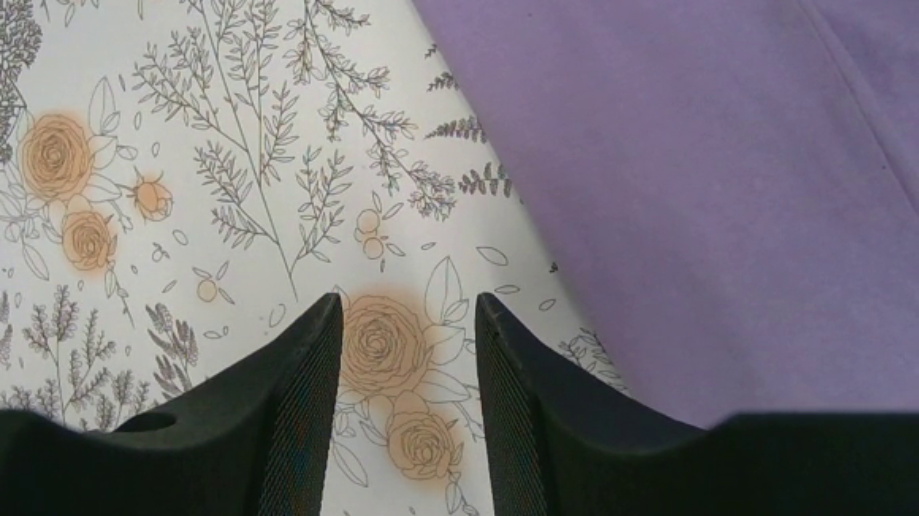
How far does the arm still need to advance before the fingertips are even with the cloth near (x=674, y=27)? A rough figure will do. Approx. 11 cm
The gripper needs to line up with the cloth near (x=674, y=27); what side-to-side move does that take? A rough figure will do. Right 9 cm
